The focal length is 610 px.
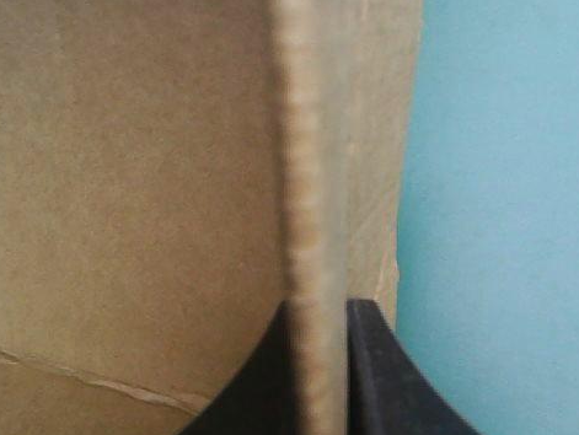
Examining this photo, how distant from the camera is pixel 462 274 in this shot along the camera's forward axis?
283 mm

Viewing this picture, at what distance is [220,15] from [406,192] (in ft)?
0.533

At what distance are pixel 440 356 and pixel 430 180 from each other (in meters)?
0.084

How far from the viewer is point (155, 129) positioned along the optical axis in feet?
0.575

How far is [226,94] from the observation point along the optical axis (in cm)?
16.7

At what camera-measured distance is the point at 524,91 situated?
302mm

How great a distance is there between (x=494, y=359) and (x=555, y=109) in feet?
0.414

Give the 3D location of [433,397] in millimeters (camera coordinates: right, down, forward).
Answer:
(20, 25, 85)

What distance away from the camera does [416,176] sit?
0.984ft

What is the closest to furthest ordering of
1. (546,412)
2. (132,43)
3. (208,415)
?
(208,415), (132,43), (546,412)

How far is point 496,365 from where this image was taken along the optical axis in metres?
0.270

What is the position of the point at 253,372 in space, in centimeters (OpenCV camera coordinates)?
(-0.5, 2.3, 9.1)

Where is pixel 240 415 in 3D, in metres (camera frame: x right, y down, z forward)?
(-0.006, 0.025, 0.080)

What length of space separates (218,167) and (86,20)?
0.180ft

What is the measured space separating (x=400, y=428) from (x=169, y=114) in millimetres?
121

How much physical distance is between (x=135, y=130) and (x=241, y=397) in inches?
4.39

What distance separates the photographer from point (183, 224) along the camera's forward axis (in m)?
0.182

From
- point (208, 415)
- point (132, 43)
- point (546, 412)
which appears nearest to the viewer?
point (208, 415)

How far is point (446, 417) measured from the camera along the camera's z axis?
0.261 feet

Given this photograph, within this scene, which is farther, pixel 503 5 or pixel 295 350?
pixel 503 5

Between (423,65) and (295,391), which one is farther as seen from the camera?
(423,65)

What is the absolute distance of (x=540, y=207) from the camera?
0.284m

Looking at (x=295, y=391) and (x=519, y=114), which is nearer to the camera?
(x=295, y=391)
